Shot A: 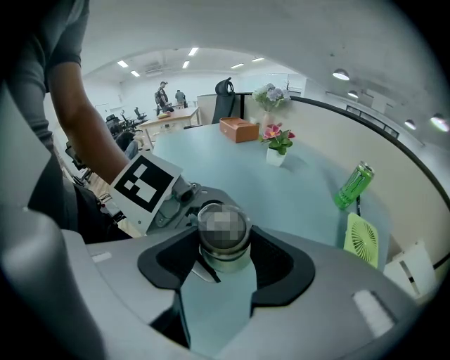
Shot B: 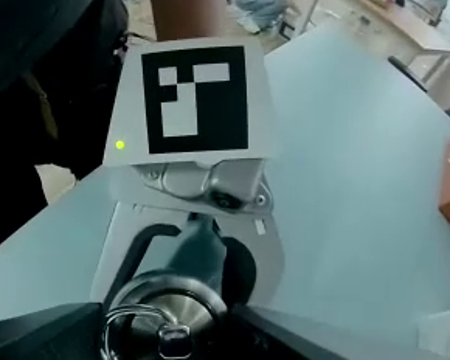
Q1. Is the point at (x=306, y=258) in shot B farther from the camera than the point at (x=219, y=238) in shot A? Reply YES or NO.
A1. YES

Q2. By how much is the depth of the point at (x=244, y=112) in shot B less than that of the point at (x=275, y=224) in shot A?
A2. 4.3 inches

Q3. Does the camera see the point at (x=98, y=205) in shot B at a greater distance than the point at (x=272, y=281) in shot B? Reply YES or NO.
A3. YES

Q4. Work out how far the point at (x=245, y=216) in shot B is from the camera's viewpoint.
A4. 5.5 inches

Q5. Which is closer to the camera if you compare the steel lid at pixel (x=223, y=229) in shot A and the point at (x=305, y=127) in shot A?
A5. The steel lid at pixel (x=223, y=229) in shot A

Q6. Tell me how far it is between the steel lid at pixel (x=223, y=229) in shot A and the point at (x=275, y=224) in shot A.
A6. 7.5 inches

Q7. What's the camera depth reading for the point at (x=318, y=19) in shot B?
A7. 98.4 inches

